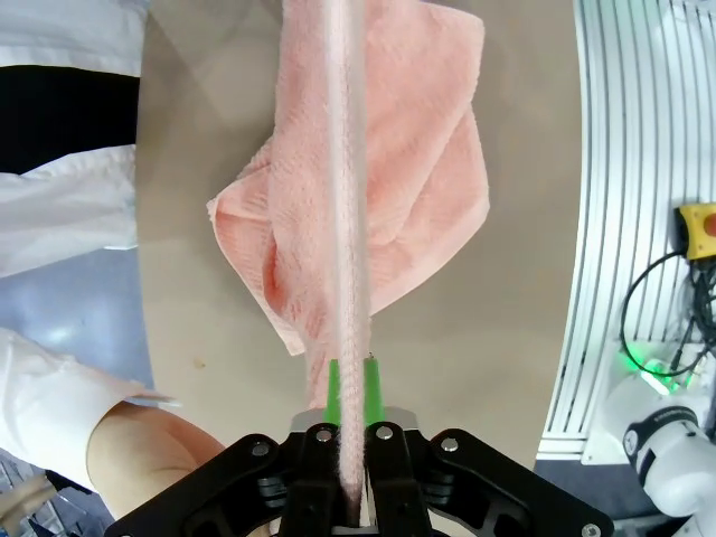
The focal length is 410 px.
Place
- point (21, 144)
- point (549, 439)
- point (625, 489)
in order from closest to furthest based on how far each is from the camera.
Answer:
point (21, 144) < point (549, 439) < point (625, 489)

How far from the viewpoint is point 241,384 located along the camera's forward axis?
553 millimetres

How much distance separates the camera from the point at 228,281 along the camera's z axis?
0.523 meters

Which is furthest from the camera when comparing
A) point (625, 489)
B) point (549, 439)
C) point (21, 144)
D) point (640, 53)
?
point (625, 489)

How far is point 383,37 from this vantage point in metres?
0.380

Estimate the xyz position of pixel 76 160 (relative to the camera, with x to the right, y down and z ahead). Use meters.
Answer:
(-0.355, -0.146, 0.414)

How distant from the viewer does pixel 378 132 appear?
1.305 ft

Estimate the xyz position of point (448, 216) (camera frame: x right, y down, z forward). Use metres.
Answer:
(0.101, -0.065, 0.434)

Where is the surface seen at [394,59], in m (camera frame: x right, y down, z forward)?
(0.040, -0.227, 0.384)

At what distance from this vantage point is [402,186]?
40.6 centimetres

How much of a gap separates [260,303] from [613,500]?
76.07 inches

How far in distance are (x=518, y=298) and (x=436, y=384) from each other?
5.79 inches

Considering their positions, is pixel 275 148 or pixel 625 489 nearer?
pixel 275 148

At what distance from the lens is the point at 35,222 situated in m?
0.383

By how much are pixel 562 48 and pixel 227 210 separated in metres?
0.450

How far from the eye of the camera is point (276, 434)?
1.837 feet

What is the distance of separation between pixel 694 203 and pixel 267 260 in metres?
0.657

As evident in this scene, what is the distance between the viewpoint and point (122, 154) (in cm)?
49.0

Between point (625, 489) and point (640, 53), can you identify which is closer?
point (640, 53)

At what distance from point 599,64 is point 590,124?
10.2 centimetres

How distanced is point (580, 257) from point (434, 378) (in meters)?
0.293

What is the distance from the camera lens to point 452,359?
478 mm
